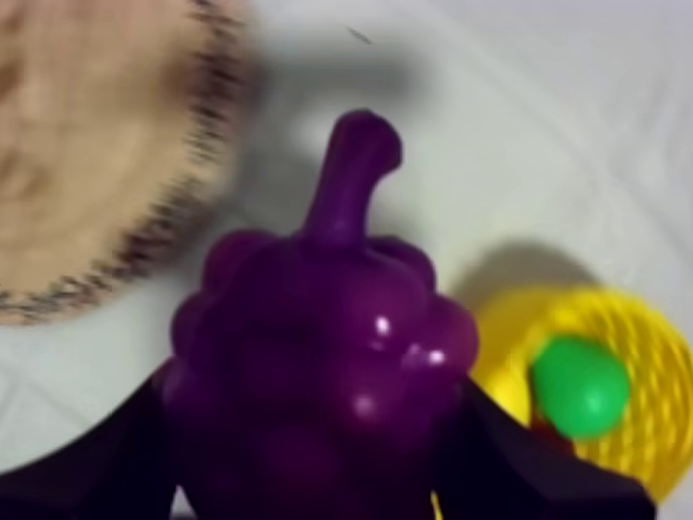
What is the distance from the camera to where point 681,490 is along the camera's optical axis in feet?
1.290

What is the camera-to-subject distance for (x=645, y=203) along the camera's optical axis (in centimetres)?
34.9

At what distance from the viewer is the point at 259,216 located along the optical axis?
31.3 centimetres

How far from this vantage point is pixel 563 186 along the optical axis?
33.7cm

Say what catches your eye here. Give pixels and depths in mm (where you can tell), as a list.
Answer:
- basket (666,363): 285 mm
- grapes (317,351)

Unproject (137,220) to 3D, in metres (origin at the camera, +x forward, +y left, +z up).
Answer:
(0.296, 0.121, 0.023)

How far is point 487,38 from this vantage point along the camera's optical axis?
320 millimetres

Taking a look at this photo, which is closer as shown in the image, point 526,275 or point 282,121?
point 282,121

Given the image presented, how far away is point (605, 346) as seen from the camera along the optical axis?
322 millimetres

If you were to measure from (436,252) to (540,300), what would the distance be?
0.079 m

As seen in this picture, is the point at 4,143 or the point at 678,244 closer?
the point at 4,143

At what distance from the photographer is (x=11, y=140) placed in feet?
0.937

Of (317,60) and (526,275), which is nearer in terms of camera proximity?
(317,60)

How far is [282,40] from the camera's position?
30.3 centimetres

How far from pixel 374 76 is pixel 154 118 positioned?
0.134 m

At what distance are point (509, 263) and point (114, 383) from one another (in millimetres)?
265

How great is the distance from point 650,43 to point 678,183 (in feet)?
0.356

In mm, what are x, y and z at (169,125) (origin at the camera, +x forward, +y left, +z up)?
(294, 102, 79)
